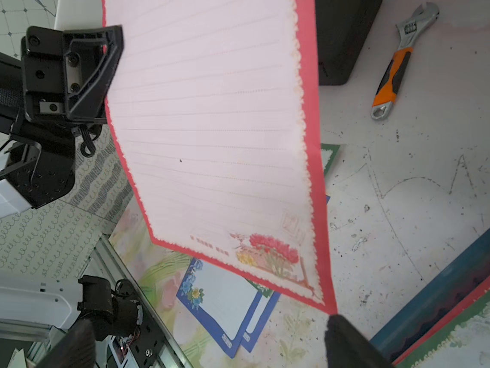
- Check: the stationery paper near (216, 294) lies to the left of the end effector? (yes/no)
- No.
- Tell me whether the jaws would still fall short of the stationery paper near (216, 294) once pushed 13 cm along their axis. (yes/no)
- Yes.
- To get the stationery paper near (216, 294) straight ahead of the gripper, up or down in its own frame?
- Down.
